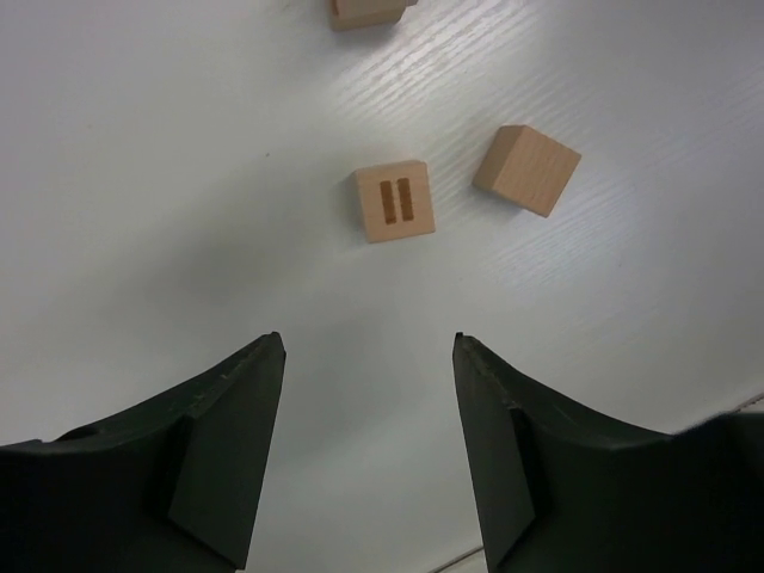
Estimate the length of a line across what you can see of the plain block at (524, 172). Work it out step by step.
Physical size ≈ 3.0 cm
Edge pixels: (510, 201), (544, 134)
Apparent size = √((544 − 510)² + (201 − 134)²) = 75 px
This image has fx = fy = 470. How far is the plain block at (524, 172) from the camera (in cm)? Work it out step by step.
Depth = focal length × physical size / apparent size = 470 × 3.0 / 75 = 18.8 cm
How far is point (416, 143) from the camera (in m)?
0.22
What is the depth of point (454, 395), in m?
0.26
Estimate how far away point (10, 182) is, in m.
0.21
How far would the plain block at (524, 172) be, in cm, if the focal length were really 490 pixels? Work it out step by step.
Depth = focal length × physical size / apparent size = 490 × 3.0 / 75 = 19.6 cm
